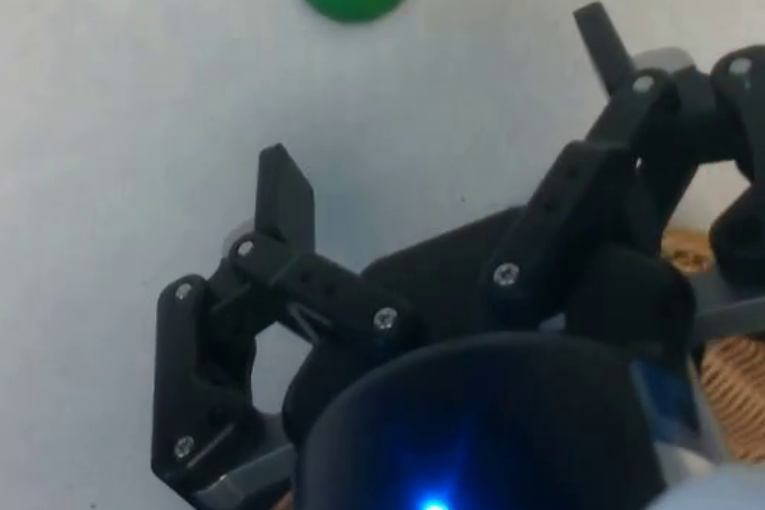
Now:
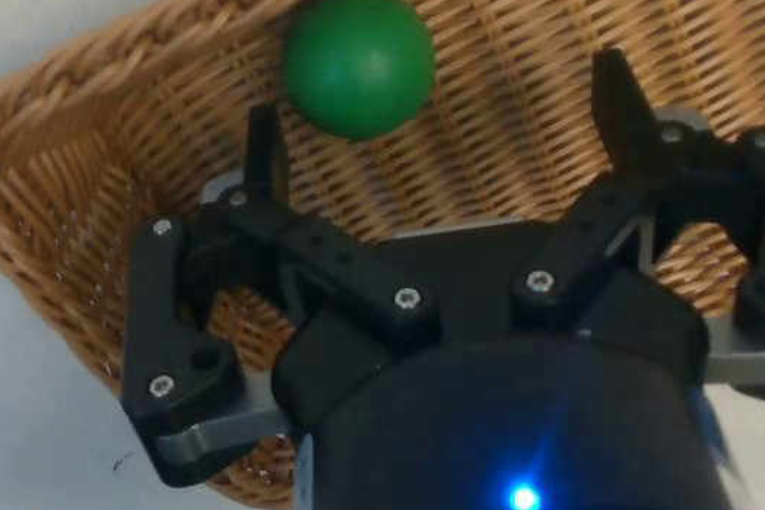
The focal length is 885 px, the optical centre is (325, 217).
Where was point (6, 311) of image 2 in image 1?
out of view
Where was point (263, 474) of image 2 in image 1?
out of view
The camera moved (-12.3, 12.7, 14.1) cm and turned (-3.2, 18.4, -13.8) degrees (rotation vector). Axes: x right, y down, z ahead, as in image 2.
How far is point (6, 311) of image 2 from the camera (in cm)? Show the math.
In image 1: out of view, so can't triangulate
Depth ≈ 35.0 cm
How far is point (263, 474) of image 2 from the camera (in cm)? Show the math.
In image 1: out of view, so can't triangulate
Depth ≈ 32.3 cm
